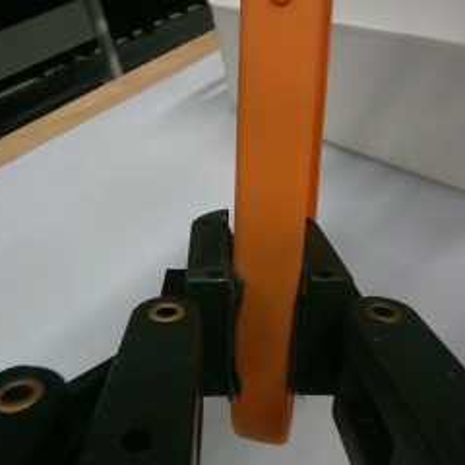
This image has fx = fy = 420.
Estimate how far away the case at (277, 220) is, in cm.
7.6
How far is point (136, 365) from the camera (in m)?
0.061
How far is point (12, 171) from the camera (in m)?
0.377
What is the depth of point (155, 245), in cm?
28.2
